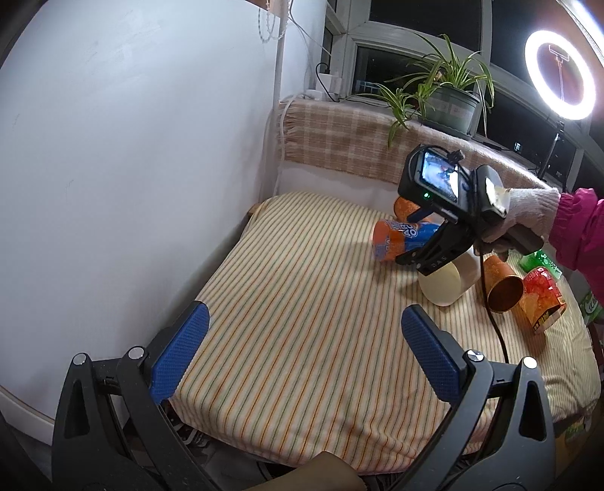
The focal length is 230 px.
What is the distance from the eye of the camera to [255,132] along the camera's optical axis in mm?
406

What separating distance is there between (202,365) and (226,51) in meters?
0.400

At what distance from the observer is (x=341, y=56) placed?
33.09 inches

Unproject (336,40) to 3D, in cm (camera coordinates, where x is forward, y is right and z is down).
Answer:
(79.1, 16.1, -93.9)

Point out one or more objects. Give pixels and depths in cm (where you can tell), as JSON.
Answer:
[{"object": "cream mug", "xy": [449, 279], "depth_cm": 25.8}, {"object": "brown cup", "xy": [502, 286]}, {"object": "red cup", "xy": [543, 302]}]

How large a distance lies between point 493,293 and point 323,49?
31.07 inches

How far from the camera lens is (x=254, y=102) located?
36.5 centimetres

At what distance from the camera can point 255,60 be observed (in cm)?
31.1

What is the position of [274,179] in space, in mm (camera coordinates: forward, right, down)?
(517, -64, -137)

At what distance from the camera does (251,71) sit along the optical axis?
12.43 inches

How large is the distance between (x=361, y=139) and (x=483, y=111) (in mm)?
975

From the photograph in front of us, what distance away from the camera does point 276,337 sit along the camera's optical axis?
0.235 m

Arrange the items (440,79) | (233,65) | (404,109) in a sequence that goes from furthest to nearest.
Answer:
(440,79) > (404,109) > (233,65)

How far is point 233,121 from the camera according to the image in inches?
12.92

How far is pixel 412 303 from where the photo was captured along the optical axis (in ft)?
0.942

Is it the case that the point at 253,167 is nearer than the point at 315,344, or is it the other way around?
the point at 315,344

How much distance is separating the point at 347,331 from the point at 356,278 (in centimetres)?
8.8

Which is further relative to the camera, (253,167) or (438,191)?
(253,167)
